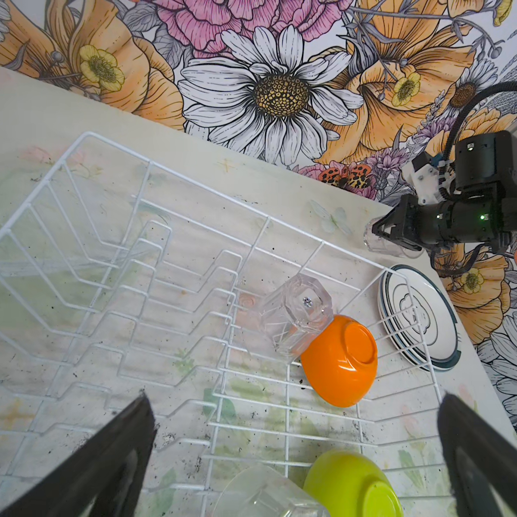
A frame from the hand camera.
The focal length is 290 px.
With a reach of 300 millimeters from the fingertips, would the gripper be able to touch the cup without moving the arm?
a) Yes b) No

a)

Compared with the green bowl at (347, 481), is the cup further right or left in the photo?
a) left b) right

a)

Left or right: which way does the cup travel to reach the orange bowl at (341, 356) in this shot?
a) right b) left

a)

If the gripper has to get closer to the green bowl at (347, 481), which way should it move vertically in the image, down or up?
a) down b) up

a)

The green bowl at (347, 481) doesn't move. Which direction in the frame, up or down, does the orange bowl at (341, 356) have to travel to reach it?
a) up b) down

b)

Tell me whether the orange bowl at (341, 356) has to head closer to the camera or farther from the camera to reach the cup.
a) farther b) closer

b)

